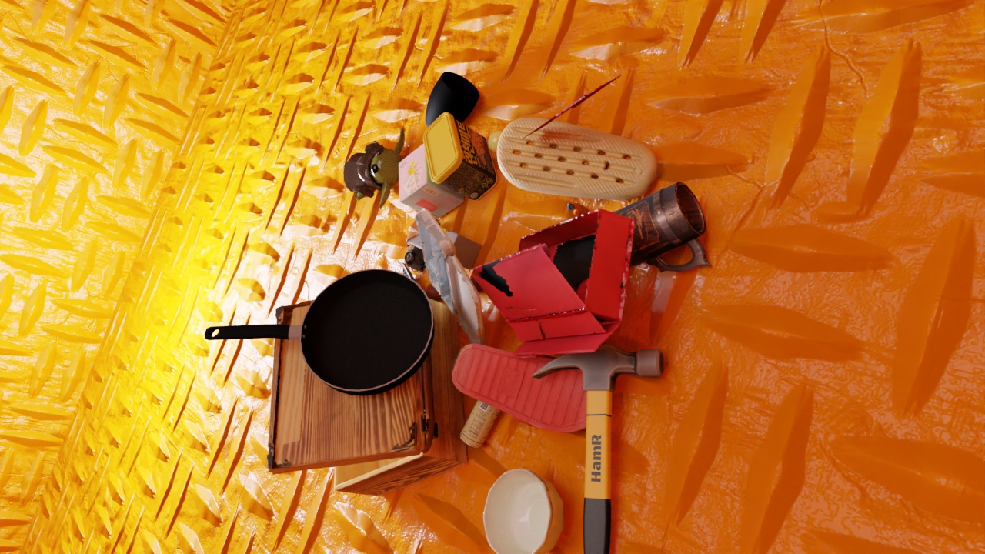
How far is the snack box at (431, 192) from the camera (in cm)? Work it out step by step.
Edges: (402, 159), (446, 214)
Real size ≈ 13.0 cm
Size in the image = √((446 - 402)² + (214 - 159)²) = 70 px
Focal length ≈ 710 px
Distance from the camera = focal length · real size / size in the image = 710 · 13.0 / 70 = 131.9 cm
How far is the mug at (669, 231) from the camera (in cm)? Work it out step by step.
Edges: (659, 190), (682, 271)
Real size ≈ 11.1 cm
Size in the image = √((682 - 659)² + (271 - 190)²) = 84 px
Distance from the camera = focal length · real size / size in the image = 710 · 11.1 / 84 = 93.8 cm
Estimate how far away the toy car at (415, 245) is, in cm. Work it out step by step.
Edges: (420, 210), (418, 273)
Real size ≈ 11.7 cm
Size in the image = √((420 - 418)² + (273 - 210)²) = 63 px
Distance from the camera = focal length · real size / size in the image = 710 · 11.7 / 63 = 131.9 cm
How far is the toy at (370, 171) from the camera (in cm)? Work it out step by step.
Edges: (403, 128), (356, 198)
Real size ≈ 17.8 cm
Size in the image = √((403 - 356)² + (198 - 128)²) = 84 px
Distance from the camera = focal length · real size / size in the image = 710 · 17.8 / 84 = 150.5 cm
